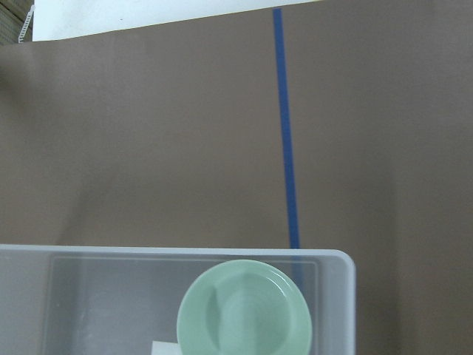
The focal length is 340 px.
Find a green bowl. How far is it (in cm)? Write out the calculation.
Position in the image: (242, 308)
Endpoints: (180, 307), (307, 307)
Apparent size = 307 - 180 = 127 px
True size ~ 12.1 cm
Depth = focal length * true size / apparent size = 340 * 12.1 / 127 = 32.4 cm
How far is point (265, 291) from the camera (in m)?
0.33
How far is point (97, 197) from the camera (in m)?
0.38
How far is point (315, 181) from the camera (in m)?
0.34
